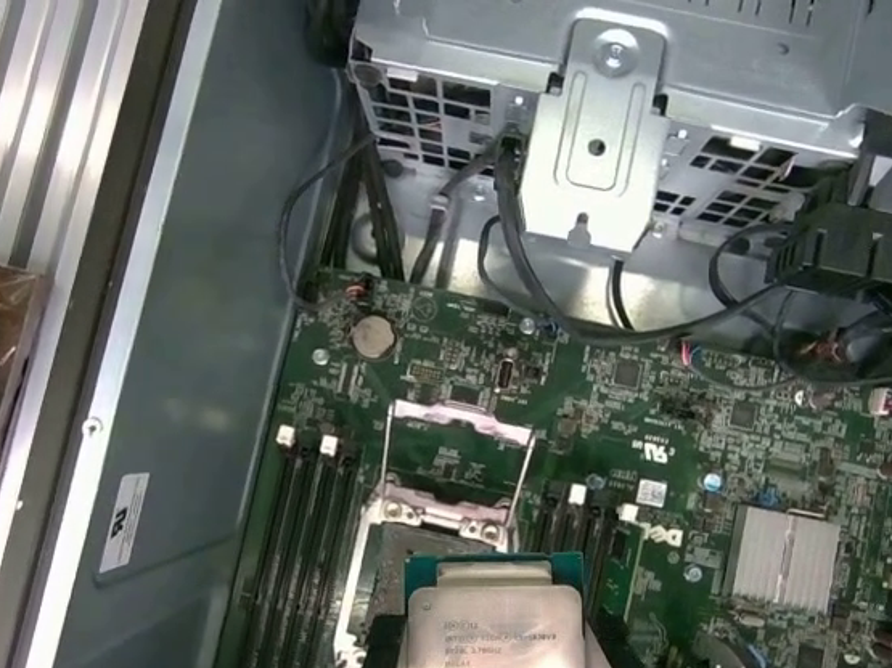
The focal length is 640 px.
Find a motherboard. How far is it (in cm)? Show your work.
Position in the image: (444, 424)
Edge pixels: (257, 478), (885, 608)
Size in pixels = sqrt((885 - 257)^2 + (608 - 478)^2) = 641 px
True size: about 30.2 cm
Depth = focal length * true size / size in pixels = 640 * 30.2 / 641 = 30.2 cm
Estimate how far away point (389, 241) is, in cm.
32.2
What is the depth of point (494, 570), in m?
0.16
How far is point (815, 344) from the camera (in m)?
0.30
